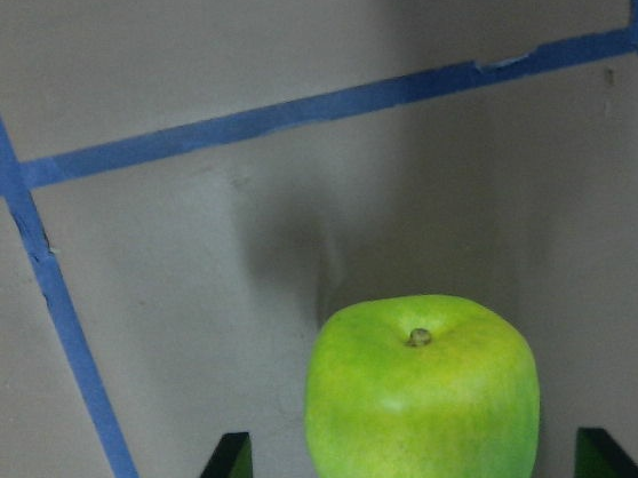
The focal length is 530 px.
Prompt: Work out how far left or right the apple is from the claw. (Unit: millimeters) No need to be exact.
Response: Right: 3 millimeters

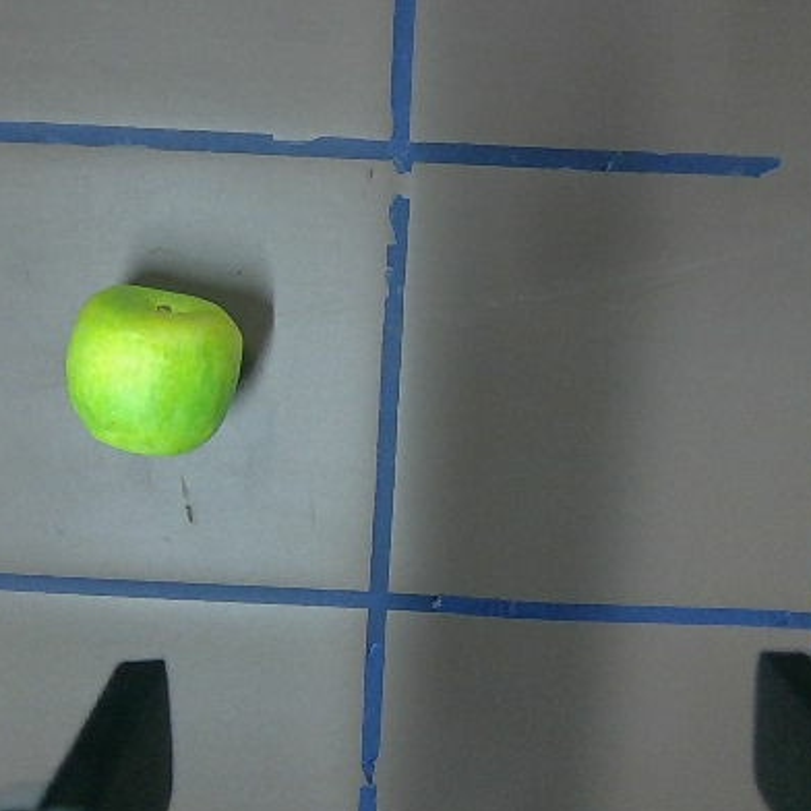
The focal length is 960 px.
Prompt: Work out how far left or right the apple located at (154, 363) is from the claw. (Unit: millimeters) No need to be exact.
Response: Left: 113 millimeters

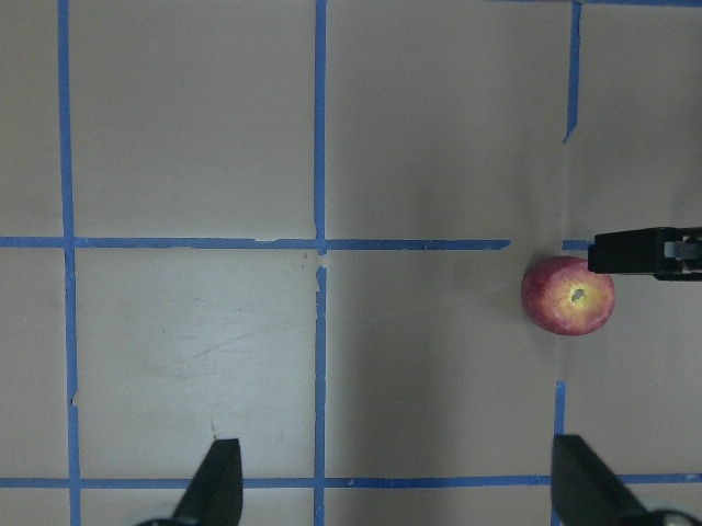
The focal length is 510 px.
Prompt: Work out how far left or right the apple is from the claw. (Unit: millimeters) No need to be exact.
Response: Right: 168 millimeters

